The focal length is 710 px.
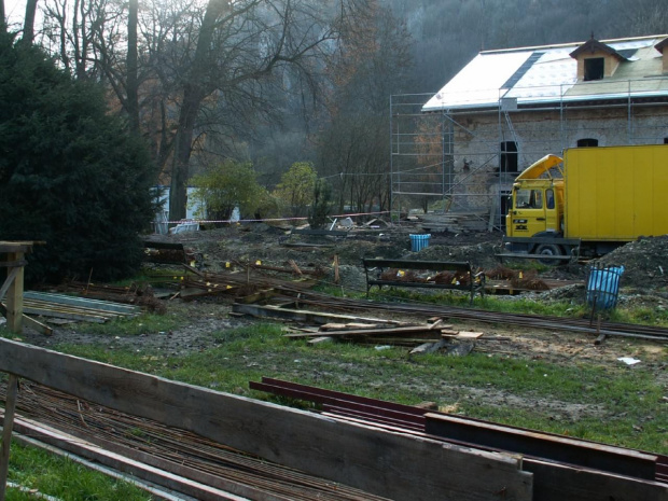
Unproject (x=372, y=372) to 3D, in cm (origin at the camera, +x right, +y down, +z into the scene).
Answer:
(50, 159, 931)

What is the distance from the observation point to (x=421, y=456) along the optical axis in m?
2.62

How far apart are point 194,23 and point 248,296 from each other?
73.5 feet

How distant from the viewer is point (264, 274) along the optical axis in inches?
738

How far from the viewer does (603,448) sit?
2.87 metres

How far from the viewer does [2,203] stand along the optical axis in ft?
50.0

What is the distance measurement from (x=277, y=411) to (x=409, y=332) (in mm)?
8378

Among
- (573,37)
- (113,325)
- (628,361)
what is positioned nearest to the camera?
(628,361)

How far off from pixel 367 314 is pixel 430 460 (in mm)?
11550

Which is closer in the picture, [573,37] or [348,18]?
[348,18]

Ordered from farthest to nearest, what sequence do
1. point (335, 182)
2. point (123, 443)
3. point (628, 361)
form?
point (335, 182) > point (628, 361) > point (123, 443)

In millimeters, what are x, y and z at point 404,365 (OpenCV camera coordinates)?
(954, 1559, 9664)

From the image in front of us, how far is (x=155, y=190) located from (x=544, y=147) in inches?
898

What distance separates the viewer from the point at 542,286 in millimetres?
17266

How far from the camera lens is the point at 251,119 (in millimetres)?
34219

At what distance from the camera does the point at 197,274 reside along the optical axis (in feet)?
56.2

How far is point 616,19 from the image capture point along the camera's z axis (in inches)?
2985

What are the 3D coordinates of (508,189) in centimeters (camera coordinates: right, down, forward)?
(880, -310, 3612)

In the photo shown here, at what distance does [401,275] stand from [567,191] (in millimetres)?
8948

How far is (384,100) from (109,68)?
3111cm

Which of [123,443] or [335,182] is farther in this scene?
[335,182]

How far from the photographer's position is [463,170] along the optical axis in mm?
37812

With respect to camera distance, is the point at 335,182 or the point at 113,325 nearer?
the point at 113,325
